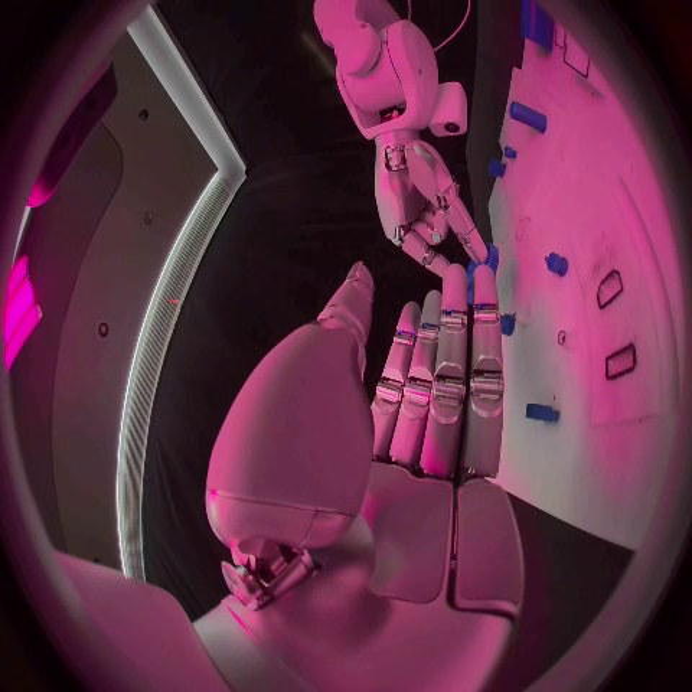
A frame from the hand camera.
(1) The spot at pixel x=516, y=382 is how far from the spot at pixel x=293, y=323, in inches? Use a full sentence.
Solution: Measured point to point, the spot at pixel x=293, y=323 and the spot at pixel x=516, y=382 are 25.7 in apart.
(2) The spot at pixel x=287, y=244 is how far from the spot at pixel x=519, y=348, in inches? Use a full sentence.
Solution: Measured point to point, the spot at pixel x=519, y=348 and the spot at pixel x=287, y=244 are 32.3 in apart.
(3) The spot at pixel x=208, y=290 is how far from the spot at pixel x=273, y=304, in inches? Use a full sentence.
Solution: Measured point to point, the spot at pixel x=273, y=304 and the spot at pixel x=208, y=290 are 18.7 in apart.
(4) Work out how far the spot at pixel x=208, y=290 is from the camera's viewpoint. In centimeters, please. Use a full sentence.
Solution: The spot at pixel x=208, y=290 is at a depth of 85.7 cm.
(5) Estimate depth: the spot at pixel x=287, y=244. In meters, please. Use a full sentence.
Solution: The distance from the camera to the spot at pixel x=287, y=244 is 0.763 m.
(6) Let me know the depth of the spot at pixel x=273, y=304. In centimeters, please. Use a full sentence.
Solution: The distance from the camera to the spot at pixel x=273, y=304 is 72.1 cm.
